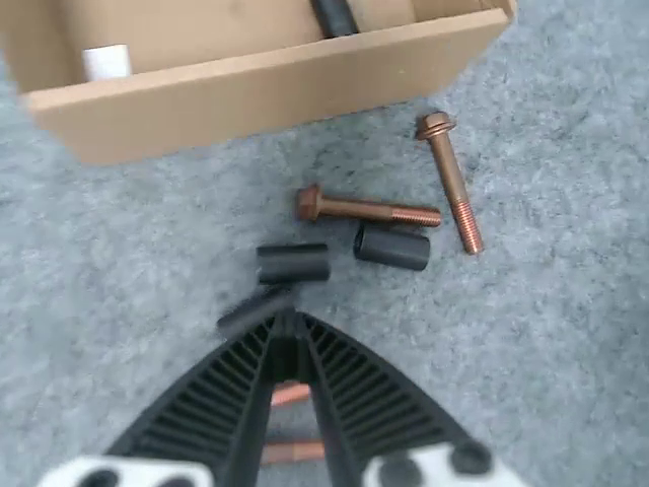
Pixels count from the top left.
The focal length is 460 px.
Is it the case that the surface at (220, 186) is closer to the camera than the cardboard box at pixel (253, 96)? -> No.
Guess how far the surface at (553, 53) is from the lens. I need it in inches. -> 10.3 in.
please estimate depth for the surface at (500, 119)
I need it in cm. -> 25.4 cm.
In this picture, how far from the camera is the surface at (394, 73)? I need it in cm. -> 20.5 cm.
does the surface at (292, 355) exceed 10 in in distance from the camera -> No.
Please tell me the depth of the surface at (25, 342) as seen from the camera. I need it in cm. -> 20.5 cm.
